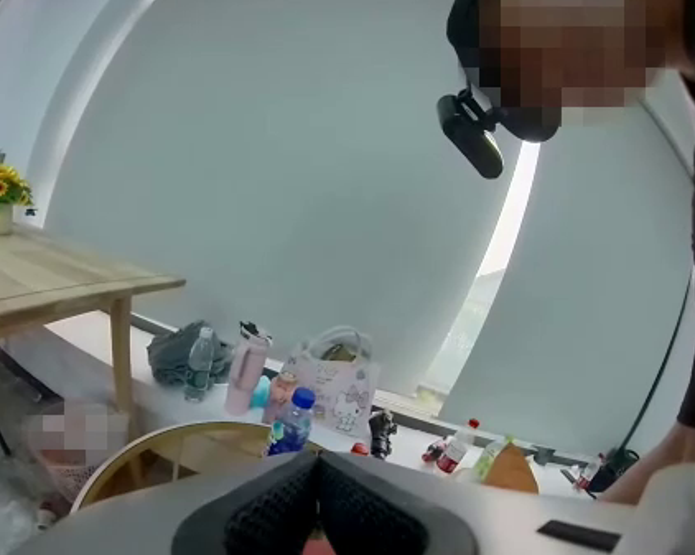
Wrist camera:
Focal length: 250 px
[request] Is the spot at pixel (345, 198) or is the spot at pixel (181, 364) the farther one from the camera?
[reply] the spot at pixel (345, 198)
[request] Is the spot at pixel (318, 346) or is the spot at pixel (183, 340) the farther one from the camera?
[reply] the spot at pixel (318, 346)
[request] Is the spot at pixel (345, 320) or is the spot at pixel (228, 356) the farther one from the camera?
[reply] the spot at pixel (345, 320)
